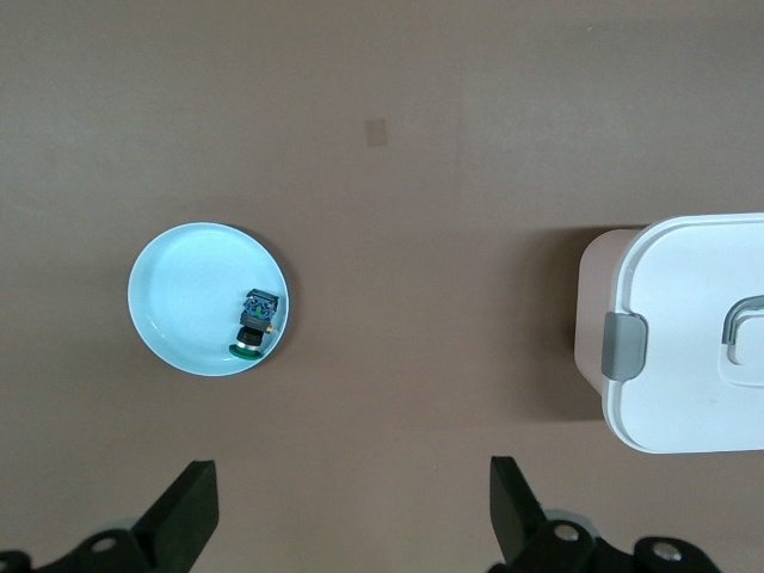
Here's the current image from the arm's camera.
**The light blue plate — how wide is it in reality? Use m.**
0.187

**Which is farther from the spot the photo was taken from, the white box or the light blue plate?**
light blue plate

